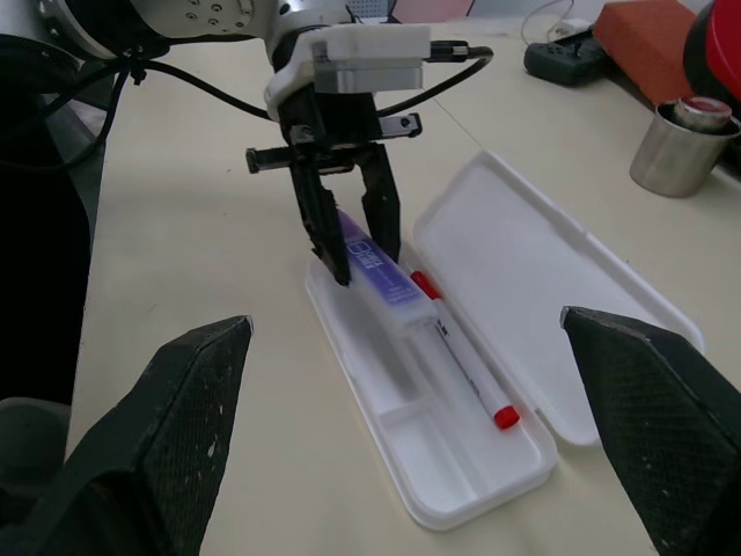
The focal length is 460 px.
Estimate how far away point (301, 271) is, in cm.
36.5
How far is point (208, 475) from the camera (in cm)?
7.6
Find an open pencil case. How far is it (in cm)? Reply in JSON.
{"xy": [554, 284], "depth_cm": 27.6}
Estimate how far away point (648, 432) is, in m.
0.071
